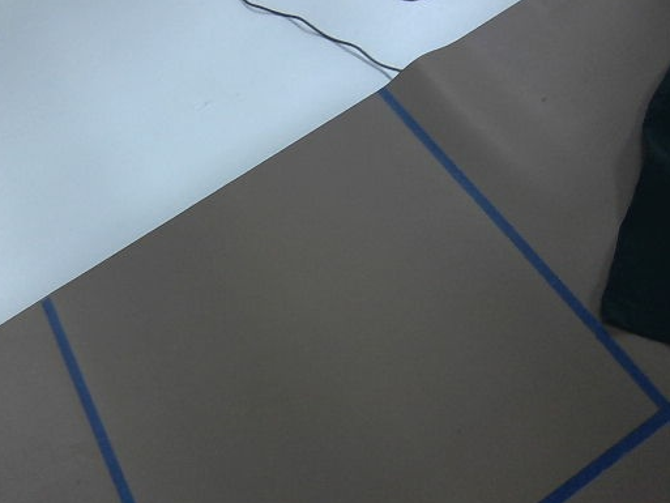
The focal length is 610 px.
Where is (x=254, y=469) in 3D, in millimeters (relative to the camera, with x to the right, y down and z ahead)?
(-67, 180, 507)

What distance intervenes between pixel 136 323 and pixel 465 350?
0.303m

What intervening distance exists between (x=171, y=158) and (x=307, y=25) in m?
0.268

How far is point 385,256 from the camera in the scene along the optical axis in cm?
56.7

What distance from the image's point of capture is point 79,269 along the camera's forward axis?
2.368 feet

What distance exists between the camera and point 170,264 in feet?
1.943

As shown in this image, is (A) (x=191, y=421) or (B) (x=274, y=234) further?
(B) (x=274, y=234)

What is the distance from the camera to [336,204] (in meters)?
0.595

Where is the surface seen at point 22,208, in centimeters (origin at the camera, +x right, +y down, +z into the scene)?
(-40.1, -5.5, 76.9)

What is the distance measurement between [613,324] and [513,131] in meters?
0.207

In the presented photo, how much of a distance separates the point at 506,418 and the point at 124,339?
0.346m

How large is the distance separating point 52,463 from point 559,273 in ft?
1.551

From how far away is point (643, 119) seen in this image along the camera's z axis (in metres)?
0.590

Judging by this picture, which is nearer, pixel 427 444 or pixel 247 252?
pixel 427 444

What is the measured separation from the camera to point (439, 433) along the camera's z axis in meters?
0.501

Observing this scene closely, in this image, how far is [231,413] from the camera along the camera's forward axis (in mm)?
528

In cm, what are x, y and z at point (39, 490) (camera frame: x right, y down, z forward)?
(-25.3, 20.5, 52.1)

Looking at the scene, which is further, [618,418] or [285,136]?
[285,136]

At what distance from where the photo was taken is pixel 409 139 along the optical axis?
614 millimetres

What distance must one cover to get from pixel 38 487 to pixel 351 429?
0.274 meters

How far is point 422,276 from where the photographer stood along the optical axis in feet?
1.822

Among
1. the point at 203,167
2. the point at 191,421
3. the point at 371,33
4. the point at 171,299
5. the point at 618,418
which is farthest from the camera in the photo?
the point at 371,33

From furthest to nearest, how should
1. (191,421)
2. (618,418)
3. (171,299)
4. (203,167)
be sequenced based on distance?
(203,167) → (171,299) → (191,421) → (618,418)
